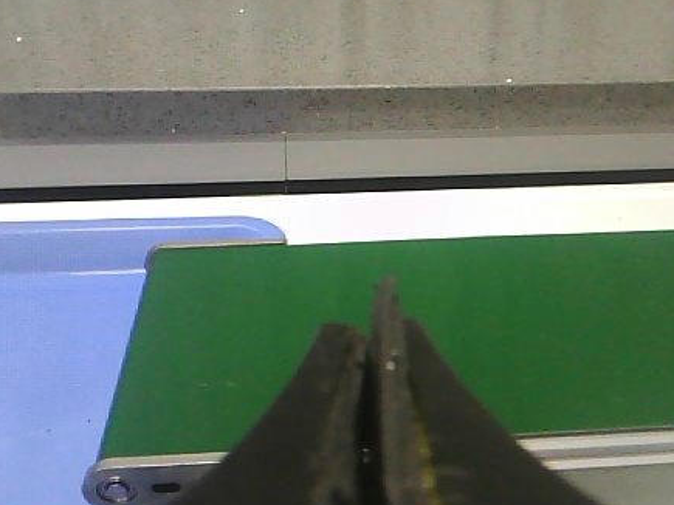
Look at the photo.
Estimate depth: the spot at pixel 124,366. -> Around 36.7 centimetres.
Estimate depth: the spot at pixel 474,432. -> Around 8.3 centimetres.
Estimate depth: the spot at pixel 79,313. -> Around 49.8 centimetres.
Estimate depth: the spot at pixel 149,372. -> Around 36.3 centimetres.
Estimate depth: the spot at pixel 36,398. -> Around 43.8 centimetres.
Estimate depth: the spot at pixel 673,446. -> Around 33.4 centimetres.
